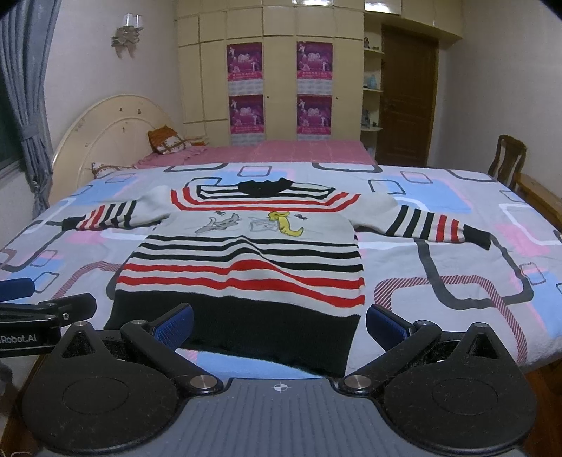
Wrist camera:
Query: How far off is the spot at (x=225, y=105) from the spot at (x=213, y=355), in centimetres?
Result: Looks like 286.8 centimetres.
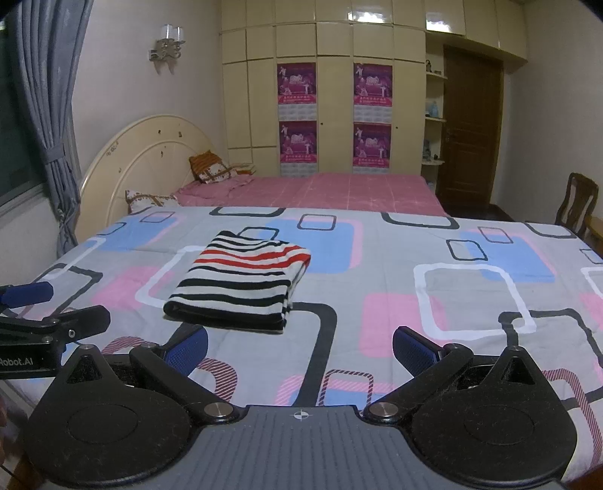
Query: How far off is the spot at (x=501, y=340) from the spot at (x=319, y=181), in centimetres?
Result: Looks like 180.4 centimetres.
